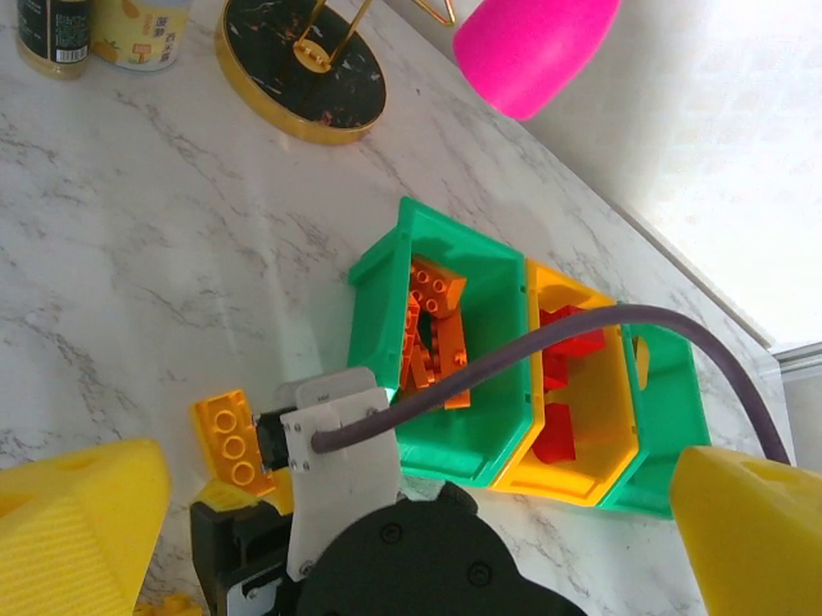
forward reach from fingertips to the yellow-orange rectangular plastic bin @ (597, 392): 28.1 cm.
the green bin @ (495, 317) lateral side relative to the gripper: Right.
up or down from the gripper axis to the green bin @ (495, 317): Down.
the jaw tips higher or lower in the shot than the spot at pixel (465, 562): Higher.
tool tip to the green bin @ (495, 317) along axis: 27.9 cm.
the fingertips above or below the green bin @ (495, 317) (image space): Below.
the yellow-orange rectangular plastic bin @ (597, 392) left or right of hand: Right.
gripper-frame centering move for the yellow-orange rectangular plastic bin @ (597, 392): Right 16.0 cm; down 21.1 cm.
